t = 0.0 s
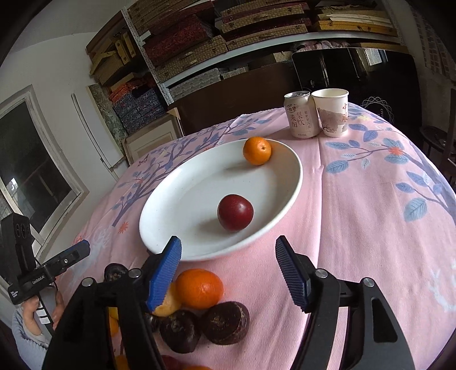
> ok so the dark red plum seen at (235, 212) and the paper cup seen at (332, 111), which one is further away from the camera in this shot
the paper cup
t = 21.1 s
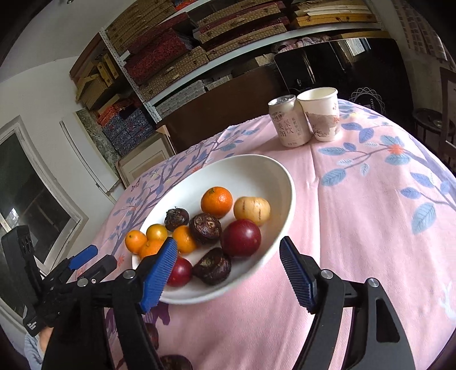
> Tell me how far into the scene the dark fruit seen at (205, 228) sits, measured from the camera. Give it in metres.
around 0.202 m
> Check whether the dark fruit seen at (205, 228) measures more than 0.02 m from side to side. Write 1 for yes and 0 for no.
1
